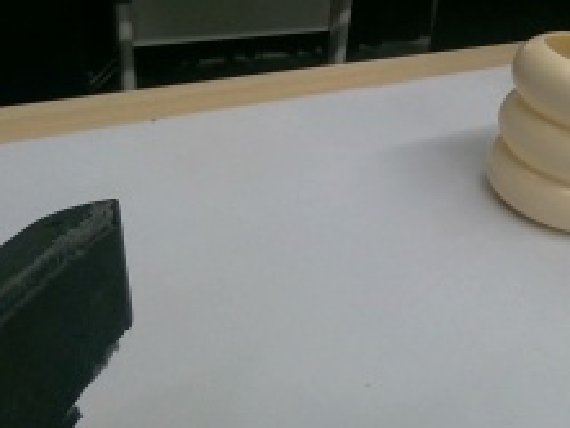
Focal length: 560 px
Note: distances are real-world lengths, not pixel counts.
- point-to-point distance the spot at pixel (447, 251)–the spot at pixel (419, 272): 3 centimetres
- the spot at pixel (251, 202) → the spot at pixel (202, 68) length: 189 centimetres
- est. distance the spot at pixel (517, 132) to the spot at pixel (470, 282): 10 centimetres
- the spot at pixel (517, 132) depth from viewpoint: 31 centimetres
- depth reading for the spot at pixel (202, 68): 212 centimetres
- farther item, the spot at pixel (419, 272) vs the spot at pixel (560, 416): the spot at pixel (419, 272)
- lens-to-spot at pixel (447, 251) distance: 30 centimetres
